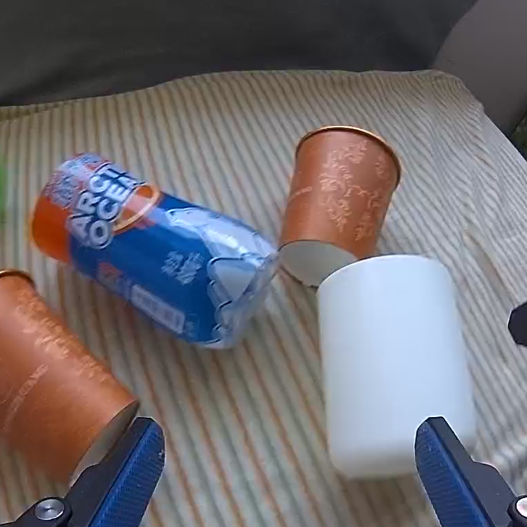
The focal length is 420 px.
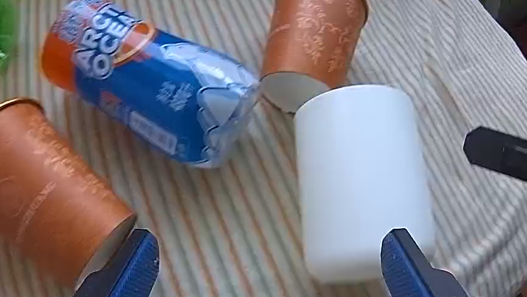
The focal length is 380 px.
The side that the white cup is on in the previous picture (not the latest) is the right.
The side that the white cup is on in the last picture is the right.
